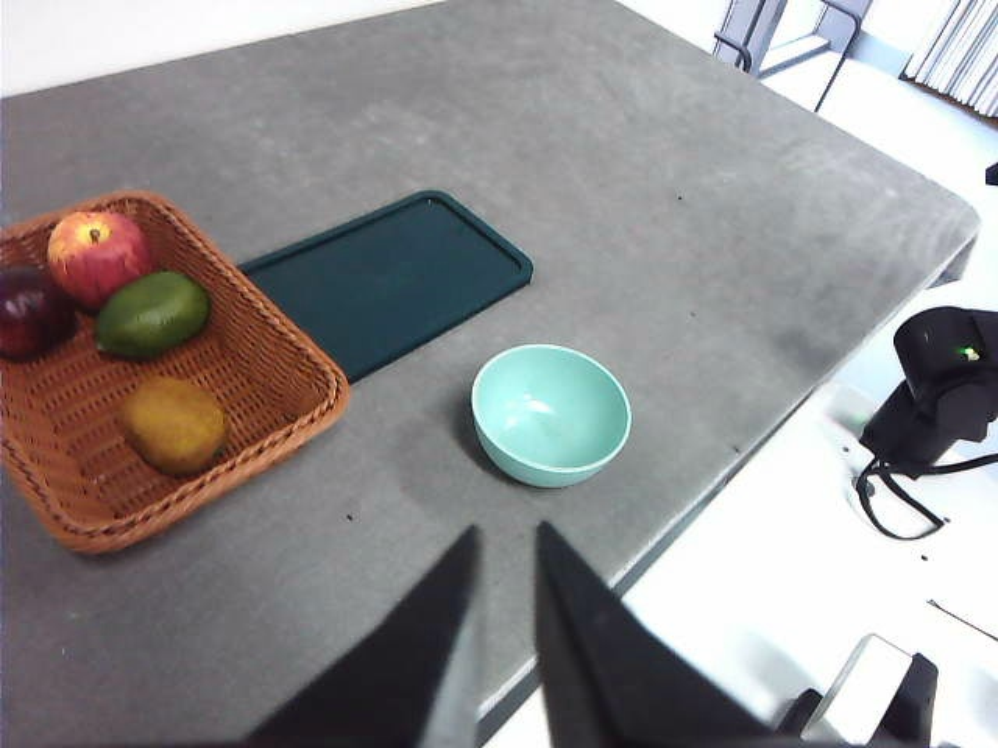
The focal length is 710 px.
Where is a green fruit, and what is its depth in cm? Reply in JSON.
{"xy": [153, 314], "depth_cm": 51.5}
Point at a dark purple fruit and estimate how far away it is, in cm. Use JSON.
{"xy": [27, 307], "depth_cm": 49.5}
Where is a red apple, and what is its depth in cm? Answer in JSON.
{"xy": [99, 256], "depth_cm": 51.9}
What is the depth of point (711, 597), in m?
0.503
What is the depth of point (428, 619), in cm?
8.9
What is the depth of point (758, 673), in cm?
46.9
